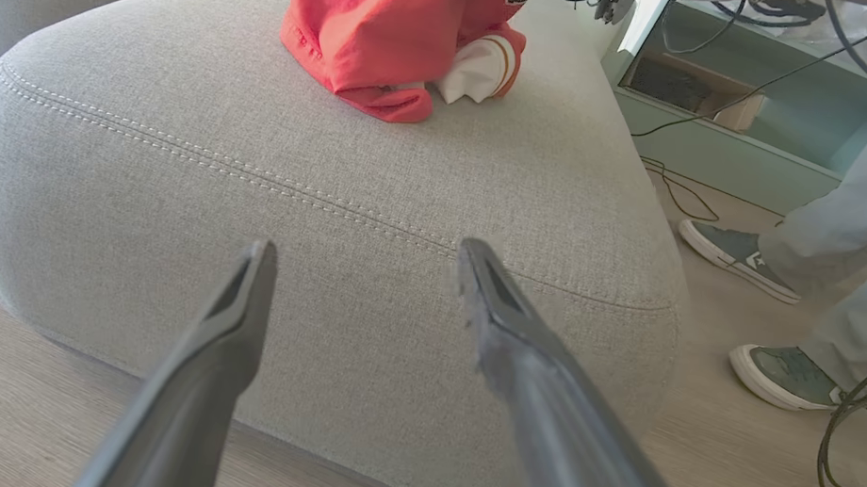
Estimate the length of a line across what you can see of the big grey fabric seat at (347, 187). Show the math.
Real size ≈ 49.1 cm
Opposite edges: (18, 44), (679, 333)
Apparent size = √((679 − 18)² + (333 − 44)²) = 721 px
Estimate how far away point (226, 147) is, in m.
0.293
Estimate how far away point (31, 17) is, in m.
0.559
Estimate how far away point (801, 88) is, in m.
1.210
